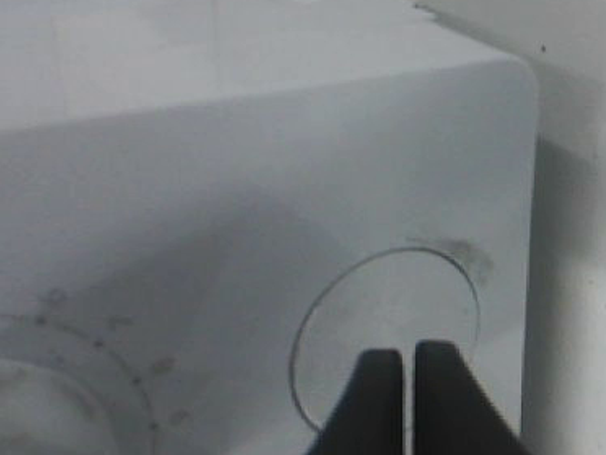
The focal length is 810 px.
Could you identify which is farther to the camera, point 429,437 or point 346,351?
point 346,351

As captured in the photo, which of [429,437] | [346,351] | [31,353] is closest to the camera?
[429,437]

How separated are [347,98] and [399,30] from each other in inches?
1.42

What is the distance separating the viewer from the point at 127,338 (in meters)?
0.116

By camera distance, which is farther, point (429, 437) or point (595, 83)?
point (595, 83)

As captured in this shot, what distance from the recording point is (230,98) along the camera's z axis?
4.41 inches

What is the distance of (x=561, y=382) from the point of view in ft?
0.546

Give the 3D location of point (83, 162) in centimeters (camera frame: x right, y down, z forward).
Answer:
(-2.7, -0.8, 10.5)

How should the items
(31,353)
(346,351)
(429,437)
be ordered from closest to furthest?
(429,437) < (31,353) < (346,351)

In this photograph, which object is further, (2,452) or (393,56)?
(393,56)

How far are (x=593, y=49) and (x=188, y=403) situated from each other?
0.296ft

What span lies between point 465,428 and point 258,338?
41mm

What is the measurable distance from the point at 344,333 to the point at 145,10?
3.18 inches

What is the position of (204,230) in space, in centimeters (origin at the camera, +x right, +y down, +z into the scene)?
(-1.3, 0.0, 11.4)

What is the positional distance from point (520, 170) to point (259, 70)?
0.150 ft

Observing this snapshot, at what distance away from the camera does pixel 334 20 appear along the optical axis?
0.158m

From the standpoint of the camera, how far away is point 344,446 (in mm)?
89

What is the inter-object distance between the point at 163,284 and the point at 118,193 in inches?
0.58

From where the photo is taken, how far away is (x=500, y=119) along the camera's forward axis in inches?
5.04

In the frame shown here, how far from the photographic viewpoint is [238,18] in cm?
16.0

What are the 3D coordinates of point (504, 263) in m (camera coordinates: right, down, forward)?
(0.035, 0.006, 0.138)

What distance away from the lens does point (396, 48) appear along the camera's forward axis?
0.135m

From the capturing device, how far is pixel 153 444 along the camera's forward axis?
0.124 metres
